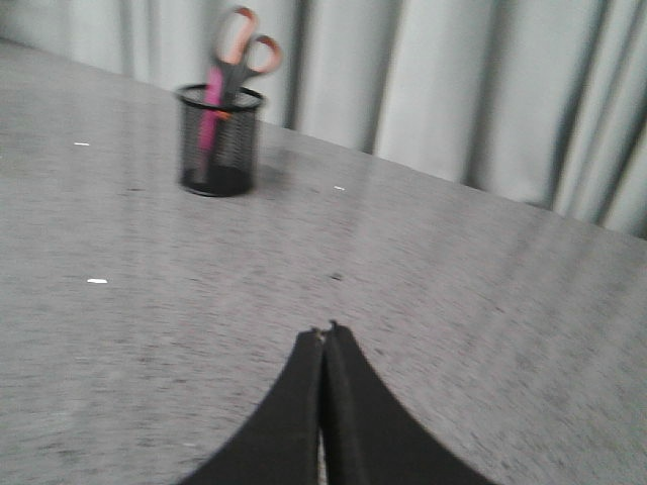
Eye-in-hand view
How far does the surface at (1, 317) lie from the point of view of this shot in mm? No need to be exact. Use a full sentence.

The surface at (1, 317) sits 315 mm from the camera.

What's the z-distance of the surface at (15, 360) from the camera in mm? No need to be exact. Use a full sentence.

Measured from the camera, the surface at (15, 360) is 286 mm away.

Check if the surface at (366, 103) is closer to camera than the surface at (221, 276). (yes/no)

No

